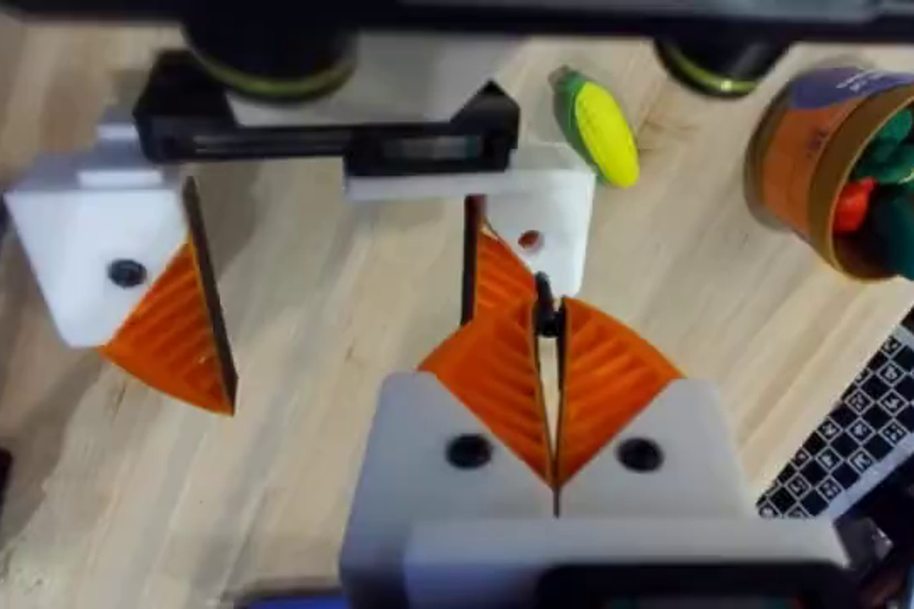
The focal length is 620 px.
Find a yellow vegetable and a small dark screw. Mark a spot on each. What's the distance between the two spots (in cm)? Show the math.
Yellow vegetable: pixel (594, 126), depth ≈ 38.0 cm
Small dark screw: pixel (544, 317), depth ≈ 18.8 cm
Offset across the image ≈ 11.5 cm
Depth offset = 38.0 - 18.8 = 19.2 cm
Total distance = √(offset across the image² + depth offset²) = √(11.5² + 19.2²) = 22.4 cm
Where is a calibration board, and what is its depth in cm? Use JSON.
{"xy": [870, 422], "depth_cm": 155.1}
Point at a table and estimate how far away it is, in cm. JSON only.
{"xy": [329, 457], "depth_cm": 47.4}
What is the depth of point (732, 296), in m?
0.54
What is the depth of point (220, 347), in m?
0.22
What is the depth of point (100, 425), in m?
0.40
